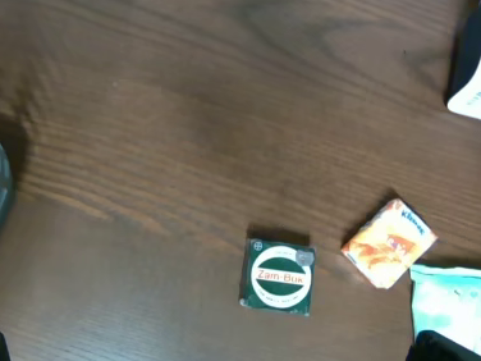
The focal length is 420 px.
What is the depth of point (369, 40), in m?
0.451
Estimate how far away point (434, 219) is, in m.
0.427
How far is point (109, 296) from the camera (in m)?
0.397
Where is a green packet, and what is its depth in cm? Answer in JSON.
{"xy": [453, 291], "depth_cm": 38.8}
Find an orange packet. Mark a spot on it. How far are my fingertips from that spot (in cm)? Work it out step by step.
Where the fingertips would meet: at (200, 355), depth ≈ 9.5 cm
Orange packet: at (394, 240), depth ≈ 38.9 cm
Ahead = object depth - fingertip depth = 38.9 - 9.5 = 29.4 cm
Right of the fingertips ≈ 18.0 cm
Down from the fingertips ≈ -0.4 cm
Straight-line distance = sqrt(ahead^2 + right^2 + down^2) = sqrt(29.4^2 + 18.0^2 + (-0.4)^2) = 34.5 cm
